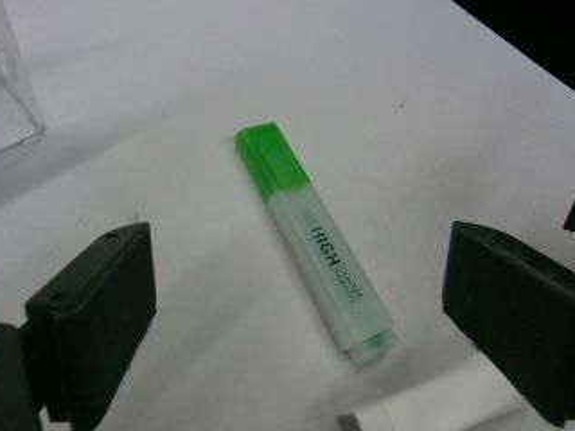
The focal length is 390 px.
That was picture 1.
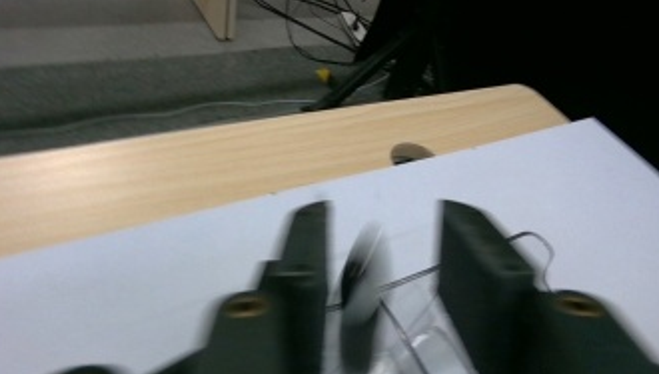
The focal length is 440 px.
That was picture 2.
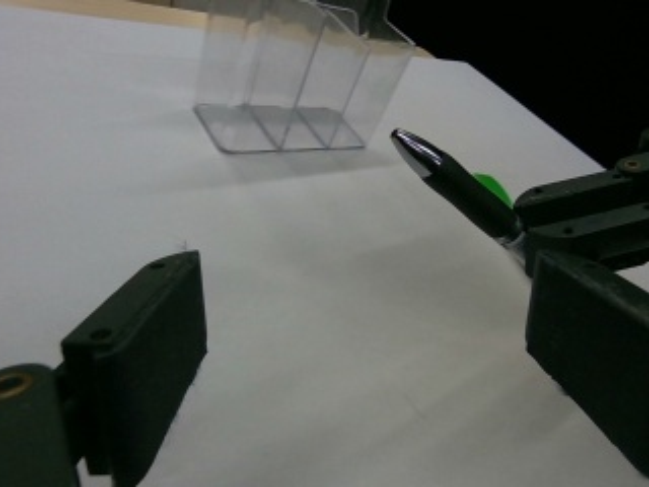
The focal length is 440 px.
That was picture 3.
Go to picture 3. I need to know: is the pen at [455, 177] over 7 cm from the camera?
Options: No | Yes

Yes

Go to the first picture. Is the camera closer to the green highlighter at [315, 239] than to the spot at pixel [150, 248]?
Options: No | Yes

No

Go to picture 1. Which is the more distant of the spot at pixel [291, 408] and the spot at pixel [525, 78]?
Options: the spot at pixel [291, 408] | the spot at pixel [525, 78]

the spot at pixel [525, 78]

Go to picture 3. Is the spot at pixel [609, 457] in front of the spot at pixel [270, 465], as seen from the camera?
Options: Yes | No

No

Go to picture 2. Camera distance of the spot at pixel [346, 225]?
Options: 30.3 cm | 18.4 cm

30.3 cm

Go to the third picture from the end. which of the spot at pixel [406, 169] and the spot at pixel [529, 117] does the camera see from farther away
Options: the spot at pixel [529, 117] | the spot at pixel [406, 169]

the spot at pixel [529, 117]

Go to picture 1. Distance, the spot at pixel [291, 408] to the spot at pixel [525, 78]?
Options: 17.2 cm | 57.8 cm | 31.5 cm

31.5 cm

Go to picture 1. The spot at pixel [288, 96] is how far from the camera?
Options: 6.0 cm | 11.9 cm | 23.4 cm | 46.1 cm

23.4 cm

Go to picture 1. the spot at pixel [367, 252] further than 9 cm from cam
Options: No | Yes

Yes

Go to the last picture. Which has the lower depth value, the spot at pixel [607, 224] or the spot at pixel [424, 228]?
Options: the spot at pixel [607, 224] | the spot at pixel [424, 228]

the spot at pixel [607, 224]

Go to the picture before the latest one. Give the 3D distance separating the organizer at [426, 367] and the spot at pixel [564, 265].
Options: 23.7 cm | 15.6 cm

15.6 cm

